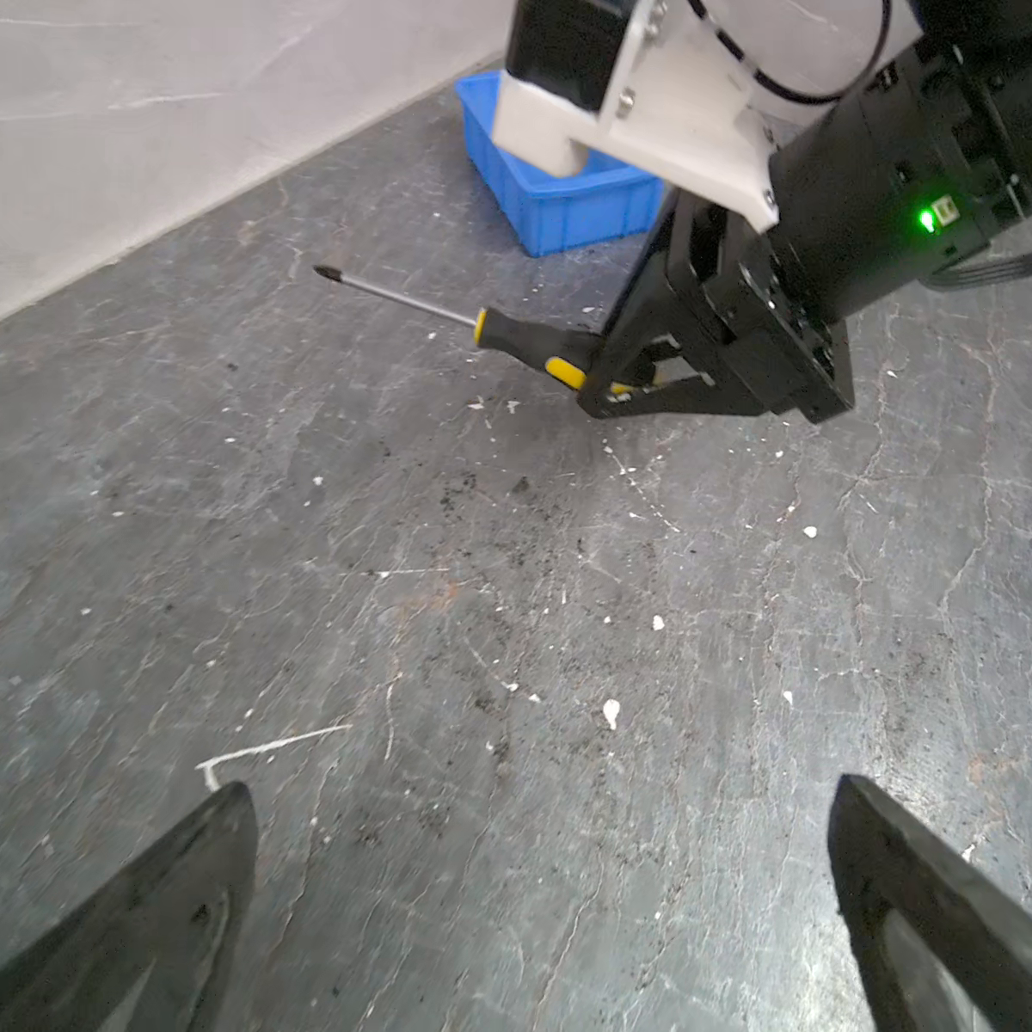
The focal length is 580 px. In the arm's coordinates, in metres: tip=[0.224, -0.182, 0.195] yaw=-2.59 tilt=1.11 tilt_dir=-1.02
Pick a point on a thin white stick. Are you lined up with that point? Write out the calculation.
Thin white stick: at (263, 746)
Spot straight below the gripper: (542, 912)
Error right in the picture ≈ -0.133 m
Error up in the picture ≈ 0.064 m
Picture right, in the arm's axes = (cos(yaw), sin(yaw)) = (cos(-2.59), sin(-2.59)) = (-0.852, -0.524)
Picture up, in the arm's axes = (-sin(yaw), cos(yaw)) = (0.524, -0.852)
Move = error right × picture right + error up × picture up = -0.133 × (-0.852, -0.524) + 0.064 × (0.524, -0.852) = (0.147, 0.015) m
New position = tip + move = (0.224, -0.182) + (0.147, 0.015) = (0.371, -0.167) m
Distance to move = √(0.147² + 0.015²) = 0.148 m
Lined up (within 0.02 m)? 0.148 ≥ 0.02, so no
